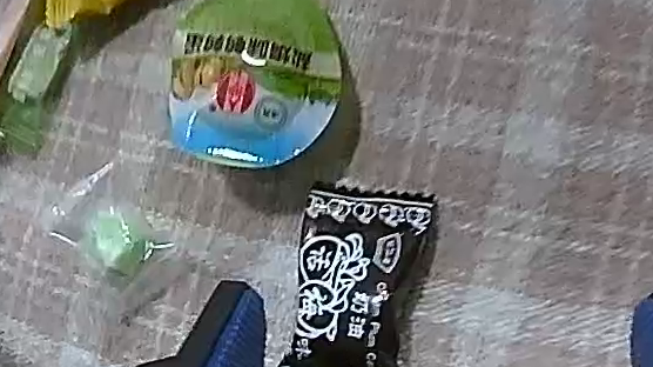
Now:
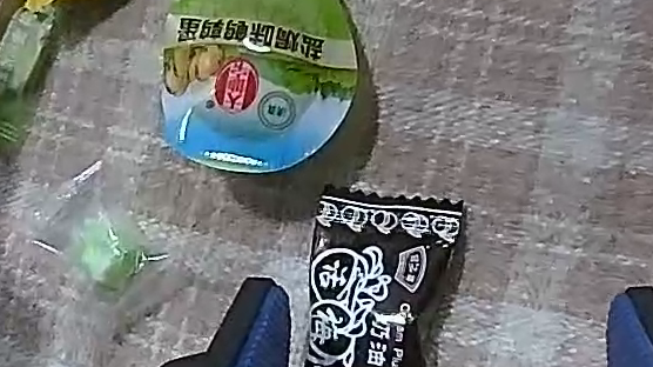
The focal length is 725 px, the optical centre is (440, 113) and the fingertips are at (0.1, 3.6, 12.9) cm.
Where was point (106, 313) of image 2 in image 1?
[116, 298]
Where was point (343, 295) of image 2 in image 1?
[327, 276]
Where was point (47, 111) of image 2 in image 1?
[64, 117]
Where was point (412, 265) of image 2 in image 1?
[388, 249]
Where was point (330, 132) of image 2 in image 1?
[317, 132]
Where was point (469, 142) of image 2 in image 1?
[441, 143]
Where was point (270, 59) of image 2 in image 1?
[265, 69]
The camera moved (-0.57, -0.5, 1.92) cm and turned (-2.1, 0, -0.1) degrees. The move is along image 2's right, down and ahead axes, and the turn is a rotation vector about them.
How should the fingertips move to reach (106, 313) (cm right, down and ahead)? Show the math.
Same point in image 1: (116, 298)
Lens distortion: noticeable, but triangulation still works here
Without the rotation = (116, 298) rotated by (2.1, 0, 0.1) degrees = (118, 269)
Disparity in y = 269 − 313 = -44 px
Pixels from centre = 269 − 113 = 156 px
Depth = (focal length × move down − pixels from centre × move ahead) ÷ disparity = (725 × (-0.5) − 156 × 1.92) ÷ (-44) = (-362.5 − 299.52) ÷ (-44) = -662.02 ÷ (-44) = 15.0 cm
Right of the camera ≈ -7.7 cm
Down from the camera ≈ 4.6 cm
From the fingertips = (right, down, depth) − fingertips = (-7.7, 4.6, 15.0) − (0.1, 3.6, 12.9) = (-7.8, 1.0, 2.1) cm
Is that point where the fingertips would close? no
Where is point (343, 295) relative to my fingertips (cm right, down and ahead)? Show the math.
Same point in image 1: (327, 276)
Lens distortion: small
Without the rotation = (327, 276) rotated by (2.1, 0, 0.1) degrees = (328, 248)
Disparity in y = 248 − 295 = -47 px
Pixels from centre = 248 − 113 = 135 px
Depth = (focal length × move down − pixels from centre × move ahead) ÷ disparity = (725 × (-0.5) − 135 × 1.92) ÷ (-47) = (-362.5 − 259.2) ÷ (-47) = -621.7 ÷ (-47) = 13.2 cm
Right of the camera = (x − centre x) × depth ÷ focal length = (343 − 440) × 13.2 ÷ 725 = -1.8 cm
Down from the camera = (y − centre y) × depth ÷ focal length = (295 − 113) × 13.2 ÷ 725 = 3.3 cm
From the fingertips = (right, down, depth) − fingertips = (-1.8, 3.3, 13.2) − (0.1, 3.6, 12.9) = (-1.9, -0.3, 0.3) cm
Is that point where the fingertips would close? yes
